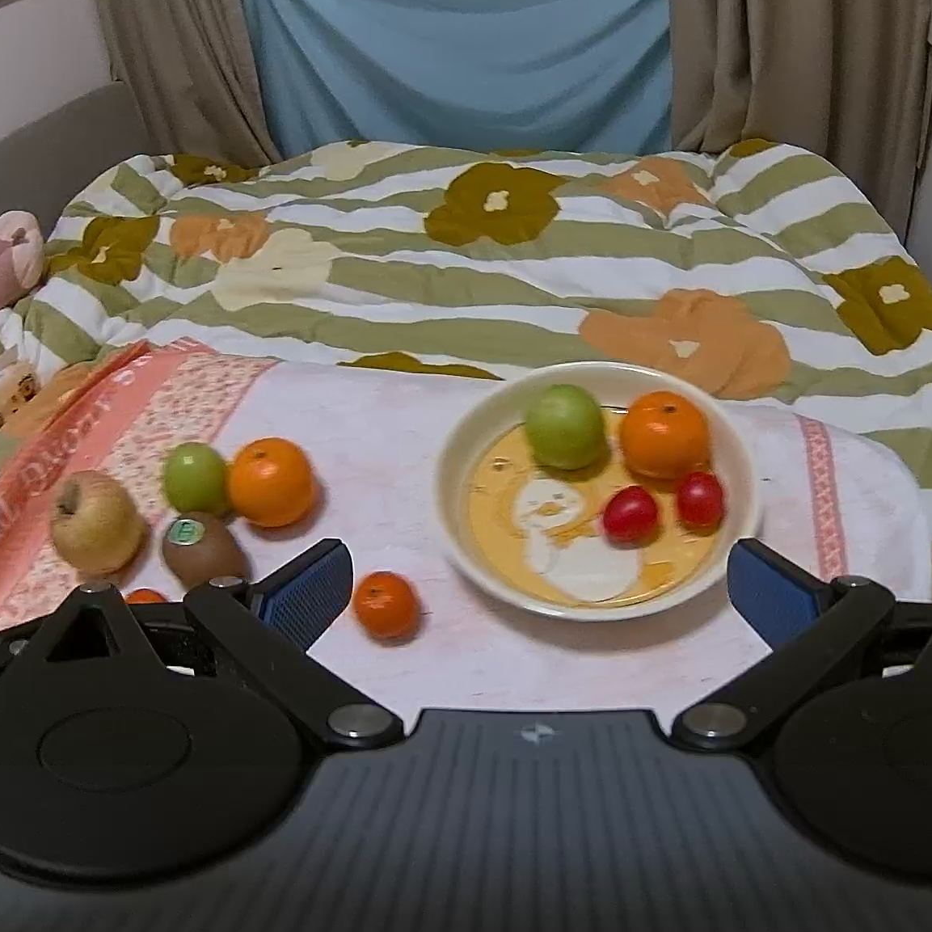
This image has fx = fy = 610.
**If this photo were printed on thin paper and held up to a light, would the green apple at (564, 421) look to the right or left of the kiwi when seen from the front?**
right

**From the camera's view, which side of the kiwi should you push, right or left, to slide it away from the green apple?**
right

